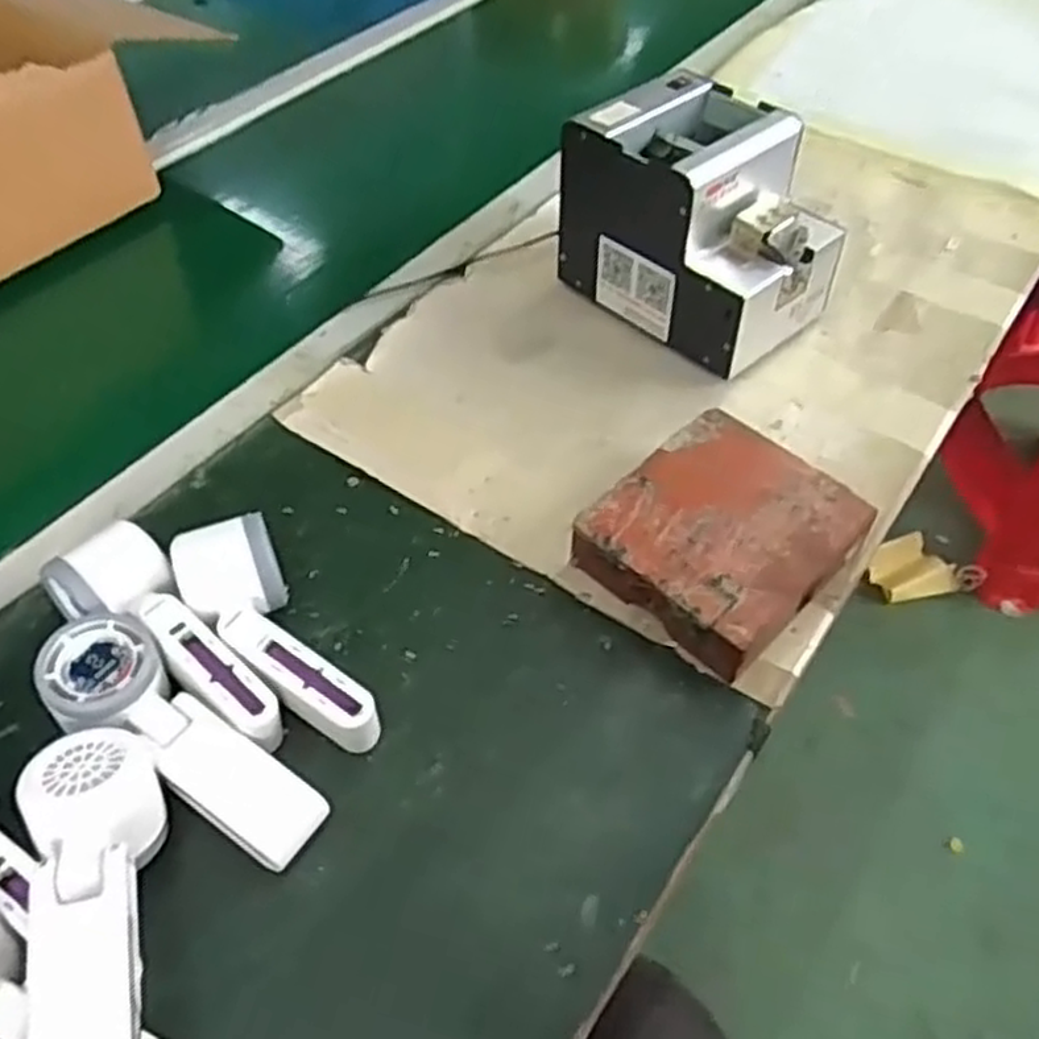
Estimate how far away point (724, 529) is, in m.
0.55
